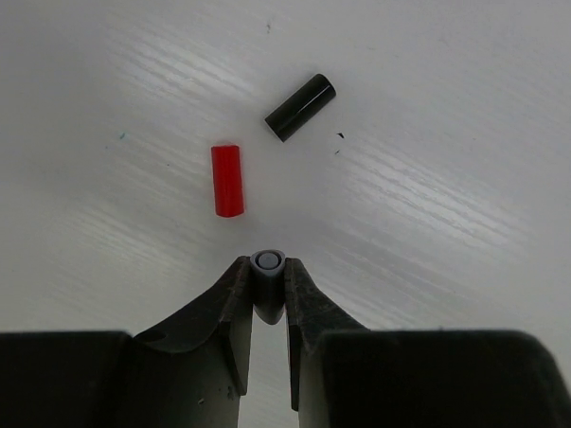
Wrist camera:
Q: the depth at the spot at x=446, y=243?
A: around 178 mm
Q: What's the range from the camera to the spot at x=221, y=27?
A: around 151 mm
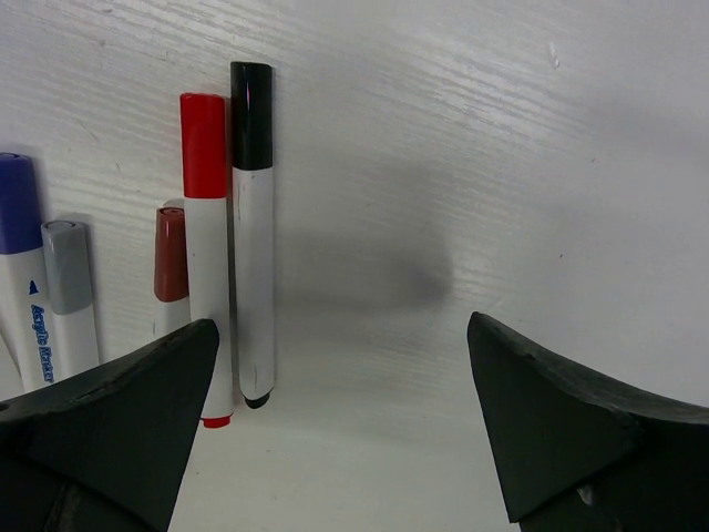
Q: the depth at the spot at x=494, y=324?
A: around 130 mm
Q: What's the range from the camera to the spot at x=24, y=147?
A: around 136 mm
